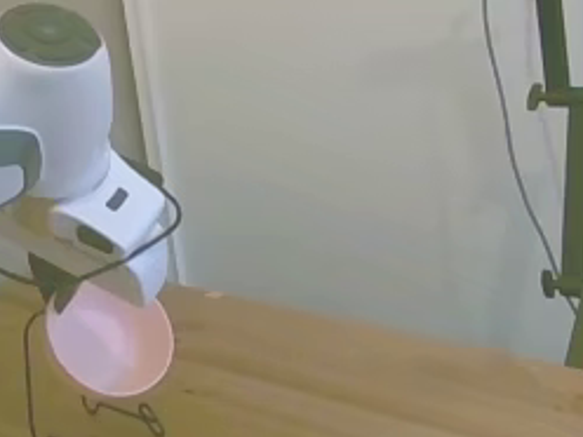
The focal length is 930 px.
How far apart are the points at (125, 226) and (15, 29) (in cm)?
18.0
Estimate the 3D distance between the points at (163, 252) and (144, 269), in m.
0.028
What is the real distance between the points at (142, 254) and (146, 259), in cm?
0.7
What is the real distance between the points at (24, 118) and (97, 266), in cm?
18.9
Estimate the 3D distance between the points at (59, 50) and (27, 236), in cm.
23.0
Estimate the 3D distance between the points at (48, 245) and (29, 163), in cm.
16.6
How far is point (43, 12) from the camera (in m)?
0.628
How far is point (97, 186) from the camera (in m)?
0.702
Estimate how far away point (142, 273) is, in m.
0.729
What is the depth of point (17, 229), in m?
0.782
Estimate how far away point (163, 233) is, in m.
0.748
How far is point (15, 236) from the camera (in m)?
0.792
